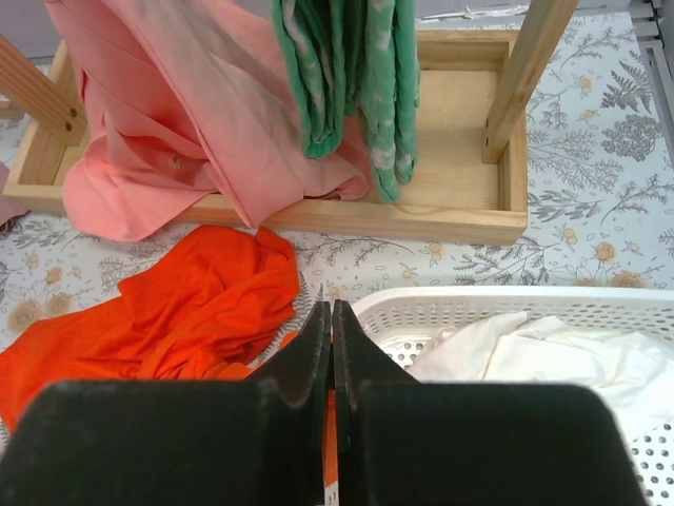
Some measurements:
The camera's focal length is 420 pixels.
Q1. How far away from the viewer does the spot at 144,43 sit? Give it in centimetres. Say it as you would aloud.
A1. twenty centimetres

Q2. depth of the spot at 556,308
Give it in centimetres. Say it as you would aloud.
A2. thirty-five centimetres

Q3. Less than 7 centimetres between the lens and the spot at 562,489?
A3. yep

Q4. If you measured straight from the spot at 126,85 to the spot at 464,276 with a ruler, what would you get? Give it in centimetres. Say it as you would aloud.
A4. thirty-four centimetres

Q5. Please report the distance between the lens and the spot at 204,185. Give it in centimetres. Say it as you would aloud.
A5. forty-six centimetres

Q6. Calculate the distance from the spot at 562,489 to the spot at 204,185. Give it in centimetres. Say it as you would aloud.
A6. forty-seven centimetres

